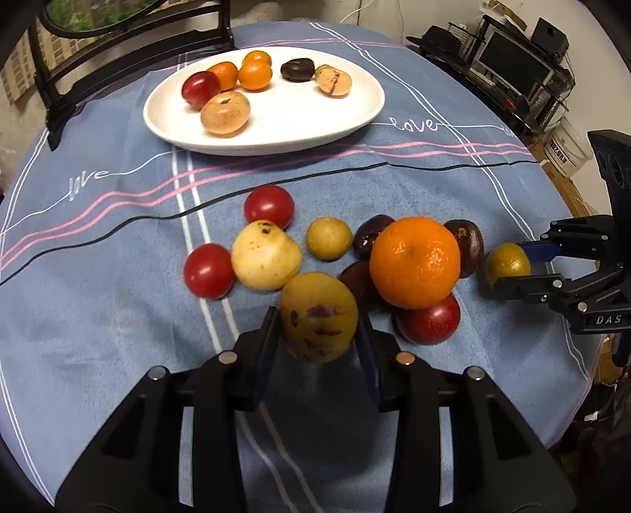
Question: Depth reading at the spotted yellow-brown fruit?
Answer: Approximately 9.9cm.

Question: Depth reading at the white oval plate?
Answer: Approximately 21.3cm.

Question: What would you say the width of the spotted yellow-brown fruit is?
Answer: Approximately 3.5cm.

